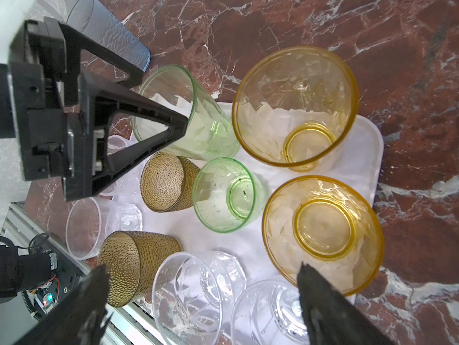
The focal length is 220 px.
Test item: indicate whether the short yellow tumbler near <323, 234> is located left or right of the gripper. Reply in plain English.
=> In the photo, the short yellow tumbler near <323, 234> is found to the right of the gripper.
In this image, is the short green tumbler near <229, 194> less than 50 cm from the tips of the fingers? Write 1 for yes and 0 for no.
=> 1
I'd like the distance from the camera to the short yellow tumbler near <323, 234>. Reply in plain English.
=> The short yellow tumbler near <323, 234> appears at a camera distance of 24.3 cm.
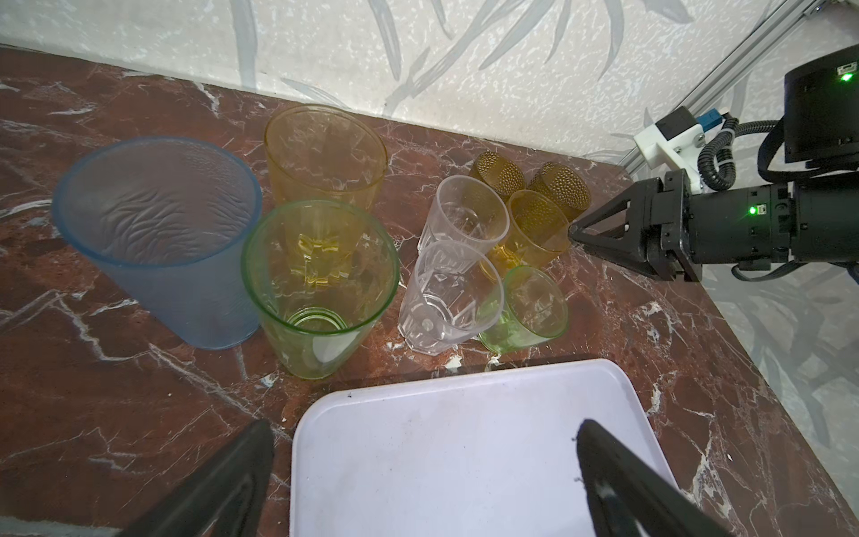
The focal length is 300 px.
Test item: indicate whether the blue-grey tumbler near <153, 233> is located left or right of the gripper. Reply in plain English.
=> In the photo, the blue-grey tumbler near <153, 233> is found to the left of the gripper.
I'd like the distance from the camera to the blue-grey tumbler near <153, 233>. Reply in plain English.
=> The blue-grey tumbler near <153, 233> appears at a camera distance of 20.1 cm.
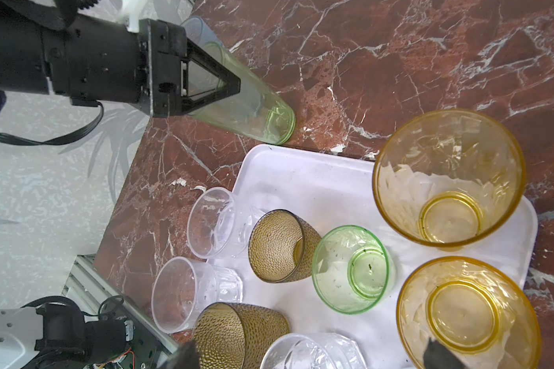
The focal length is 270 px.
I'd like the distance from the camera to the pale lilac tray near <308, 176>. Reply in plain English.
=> The pale lilac tray near <308, 176> appears at a camera distance of 38.3 cm.
